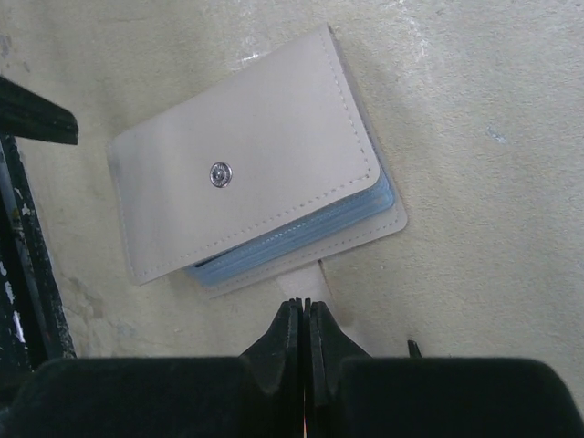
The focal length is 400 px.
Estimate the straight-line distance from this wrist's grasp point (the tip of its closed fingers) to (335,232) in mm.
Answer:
29

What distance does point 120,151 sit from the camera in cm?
16.3

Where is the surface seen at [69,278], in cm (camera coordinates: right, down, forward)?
(-12.5, 3.4, 22.8)

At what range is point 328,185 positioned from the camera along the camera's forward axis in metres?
0.124

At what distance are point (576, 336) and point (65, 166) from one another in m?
0.249

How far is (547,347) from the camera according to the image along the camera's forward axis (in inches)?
5.49

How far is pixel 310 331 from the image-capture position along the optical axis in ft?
0.336

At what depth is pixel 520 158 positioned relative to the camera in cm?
13.6

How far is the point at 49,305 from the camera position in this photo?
0.777 ft

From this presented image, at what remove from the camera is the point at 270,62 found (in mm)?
137

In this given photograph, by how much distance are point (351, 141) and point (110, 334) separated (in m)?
0.177

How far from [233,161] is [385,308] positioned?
0.085 meters

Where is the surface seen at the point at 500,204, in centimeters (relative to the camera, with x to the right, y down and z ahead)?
(7.6, -0.5, 14.0)

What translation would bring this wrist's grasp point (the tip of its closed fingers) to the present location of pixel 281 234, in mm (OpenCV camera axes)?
(-9, -22, 10)

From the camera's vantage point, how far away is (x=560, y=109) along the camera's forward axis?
13.0 cm

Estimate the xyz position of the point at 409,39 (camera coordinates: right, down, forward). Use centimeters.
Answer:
(4.4, -6.7, 14.6)

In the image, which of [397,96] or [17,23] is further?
[17,23]

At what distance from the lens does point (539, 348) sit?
0.140 meters

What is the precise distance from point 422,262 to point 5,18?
251 millimetres

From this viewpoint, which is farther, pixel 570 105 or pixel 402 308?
pixel 402 308

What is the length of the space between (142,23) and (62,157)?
0.278ft

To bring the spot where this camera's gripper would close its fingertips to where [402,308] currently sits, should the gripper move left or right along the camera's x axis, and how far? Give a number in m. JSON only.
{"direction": "right", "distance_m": 0.040}

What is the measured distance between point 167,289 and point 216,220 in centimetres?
8.0

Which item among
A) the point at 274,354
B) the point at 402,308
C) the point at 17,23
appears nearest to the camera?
the point at 274,354

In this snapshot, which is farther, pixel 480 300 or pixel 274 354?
pixel 480 300

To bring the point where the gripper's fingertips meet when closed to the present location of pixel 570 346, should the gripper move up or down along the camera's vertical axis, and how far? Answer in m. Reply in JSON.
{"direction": "down", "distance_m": 0.018}

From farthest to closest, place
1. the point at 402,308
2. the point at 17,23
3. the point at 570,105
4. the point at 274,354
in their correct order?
1. the point at 17,23
2. the point at 402,308
3. the point at 570,105
4. the point at 274,354
